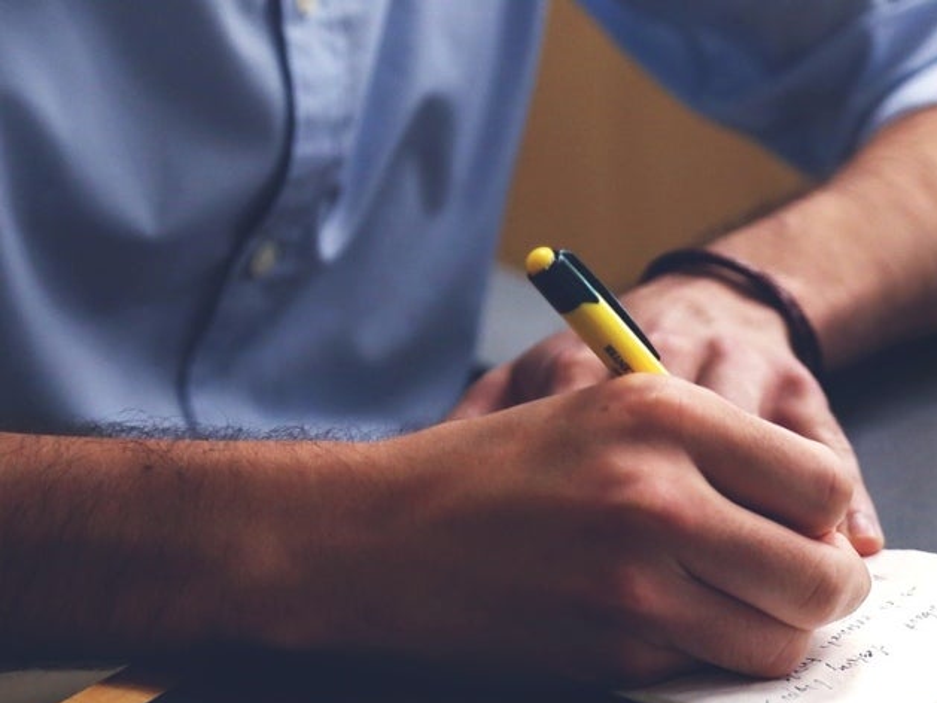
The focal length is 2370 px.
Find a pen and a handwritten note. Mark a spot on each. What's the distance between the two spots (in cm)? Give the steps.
Pen: at (592, 312), depth ~ 56.9 cm
Handwritten note: at (907, 653), depth ~ 54.7 cm
Gap in the image plane ~ 10.8 cm
Depth gap = 56.9 - 54.7 = 2.2 cm
Distance = sqrt(gap in the image plane**2 + depth gap**2) = sqrt(10.8**2 + 2.2**2) = 11.0 cm
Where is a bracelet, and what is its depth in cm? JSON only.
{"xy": [754, 288], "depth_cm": 73.7}
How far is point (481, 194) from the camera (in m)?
0.939
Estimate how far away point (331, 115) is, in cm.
80.1
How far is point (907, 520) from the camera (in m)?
0.630
